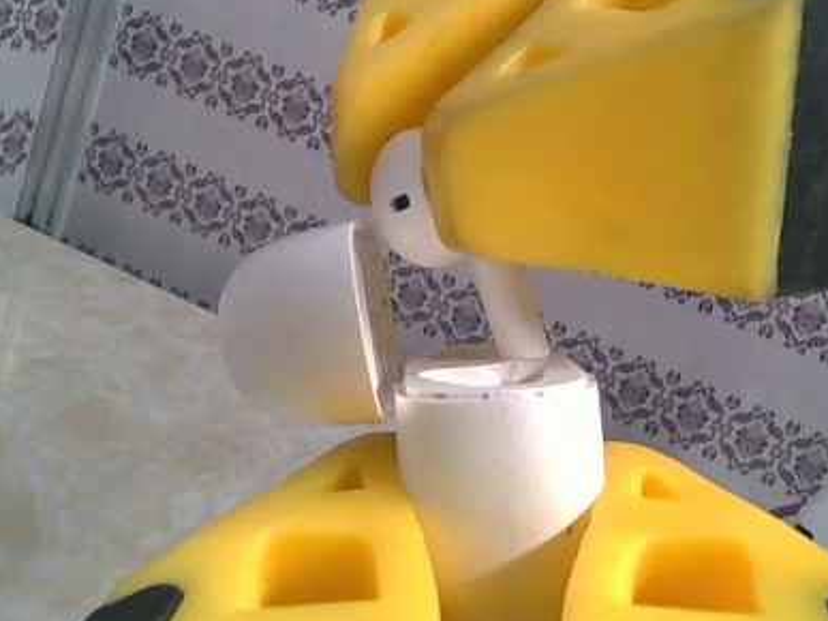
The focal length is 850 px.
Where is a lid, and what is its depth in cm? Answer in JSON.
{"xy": [300, 324], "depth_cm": 8.2}
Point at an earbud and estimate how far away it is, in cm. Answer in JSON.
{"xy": [399, 191], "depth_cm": 9.0}
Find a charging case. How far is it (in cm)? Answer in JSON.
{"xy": [493, 467], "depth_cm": 7.4}
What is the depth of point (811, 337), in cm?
77.5
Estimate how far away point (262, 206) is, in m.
0.872
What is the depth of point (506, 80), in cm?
8.3
